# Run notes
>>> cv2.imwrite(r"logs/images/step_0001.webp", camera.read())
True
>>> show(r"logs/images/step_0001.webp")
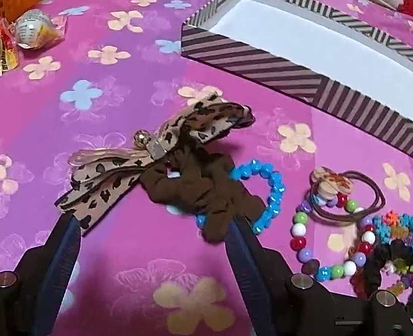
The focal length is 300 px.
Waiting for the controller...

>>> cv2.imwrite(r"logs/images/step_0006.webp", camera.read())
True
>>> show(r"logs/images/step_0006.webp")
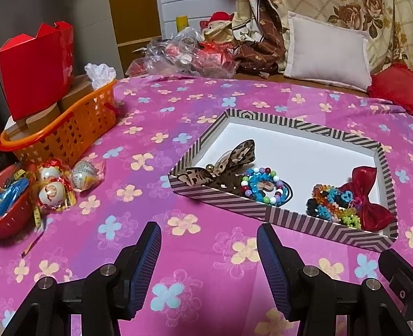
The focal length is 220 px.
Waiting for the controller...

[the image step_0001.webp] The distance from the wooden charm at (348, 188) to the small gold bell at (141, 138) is 156 mm.
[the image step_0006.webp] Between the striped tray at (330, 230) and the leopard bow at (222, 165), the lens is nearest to the striped tray.
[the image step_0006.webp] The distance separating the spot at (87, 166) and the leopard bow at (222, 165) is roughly 235 mm.
